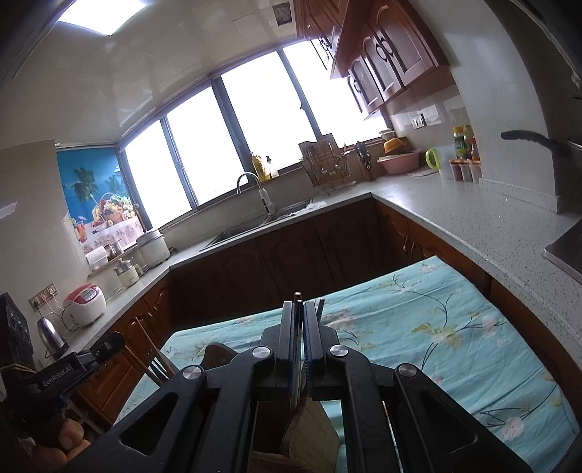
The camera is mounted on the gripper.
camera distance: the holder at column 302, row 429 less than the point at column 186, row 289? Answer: yes
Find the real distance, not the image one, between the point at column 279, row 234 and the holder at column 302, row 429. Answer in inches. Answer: about 46.7 inches
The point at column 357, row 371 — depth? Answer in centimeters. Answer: about 6.5 centimeters
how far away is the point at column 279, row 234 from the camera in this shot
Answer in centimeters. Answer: about 128.7 centimeters
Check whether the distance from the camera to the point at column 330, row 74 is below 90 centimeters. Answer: no
